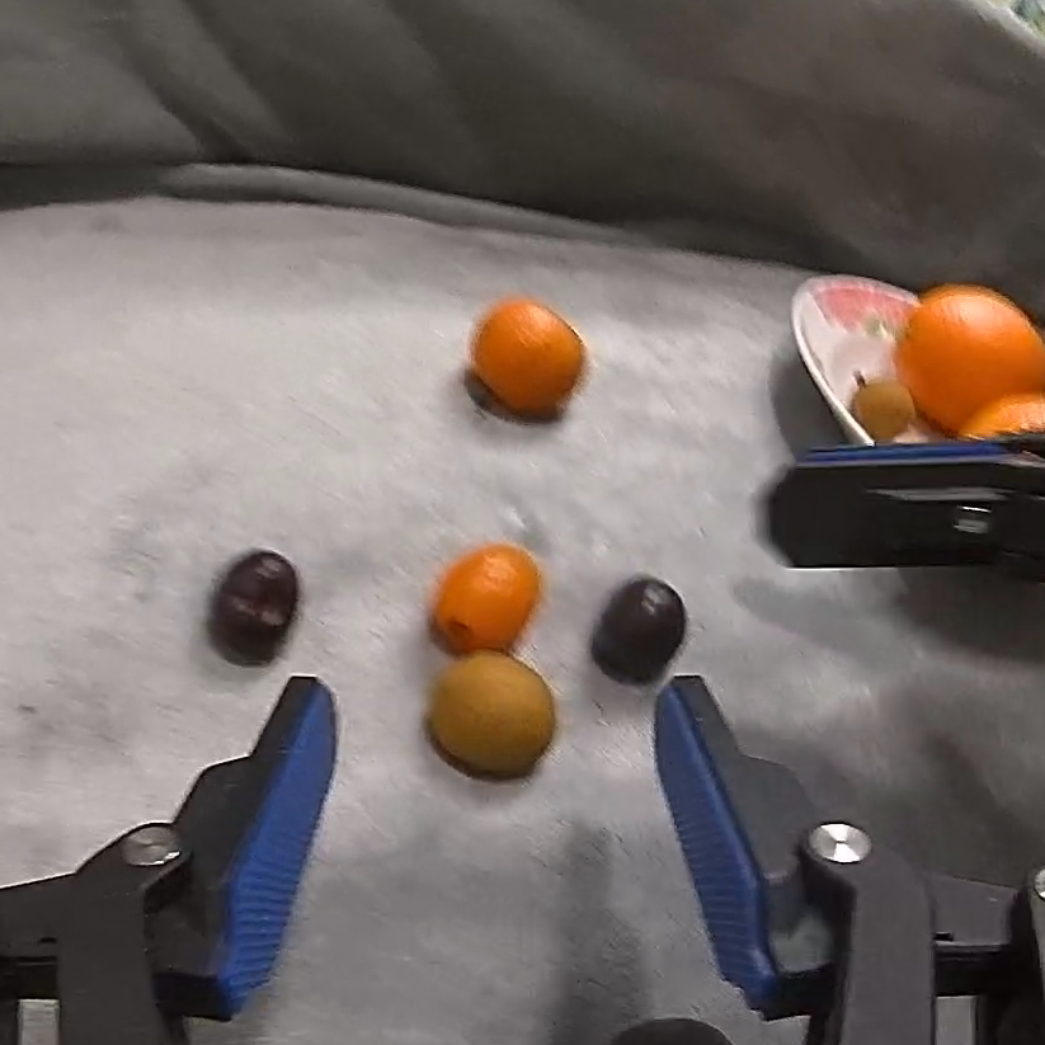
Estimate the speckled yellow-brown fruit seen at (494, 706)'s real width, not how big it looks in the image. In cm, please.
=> 2.6 cm
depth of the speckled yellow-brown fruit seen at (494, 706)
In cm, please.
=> 15.5 cm
